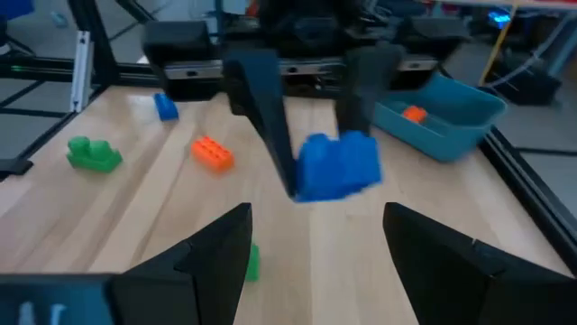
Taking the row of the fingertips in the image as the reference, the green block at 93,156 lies above it.
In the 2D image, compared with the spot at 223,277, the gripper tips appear higher.
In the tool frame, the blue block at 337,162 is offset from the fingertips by 0.01 m to the right, 0.01 m up and 0.03 m forward.
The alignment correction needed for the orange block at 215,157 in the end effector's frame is 0.12 m to the left and 0.08 m down.
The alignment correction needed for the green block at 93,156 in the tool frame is 0.28 m to the left and 0.08 m down.
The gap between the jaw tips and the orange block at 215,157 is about 0.33 m.
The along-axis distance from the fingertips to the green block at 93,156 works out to 0.28 m.
